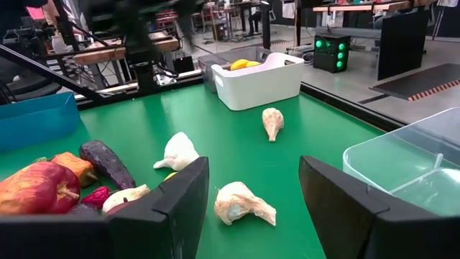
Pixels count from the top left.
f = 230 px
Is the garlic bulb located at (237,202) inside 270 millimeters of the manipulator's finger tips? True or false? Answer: true
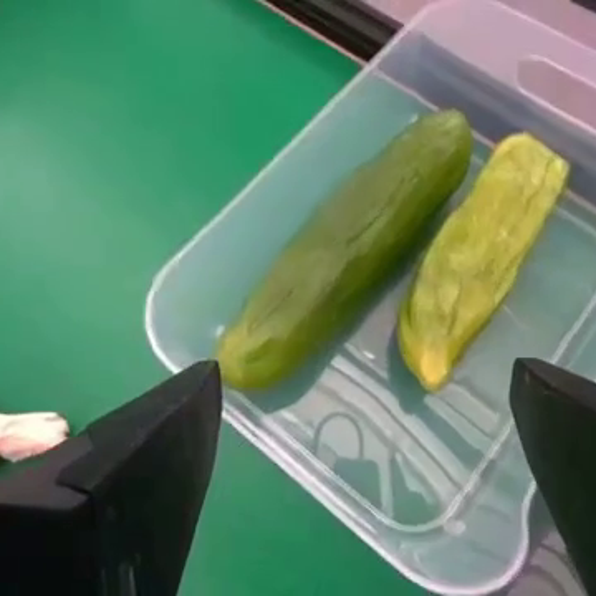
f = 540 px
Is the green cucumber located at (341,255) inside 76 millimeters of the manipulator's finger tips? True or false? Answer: false
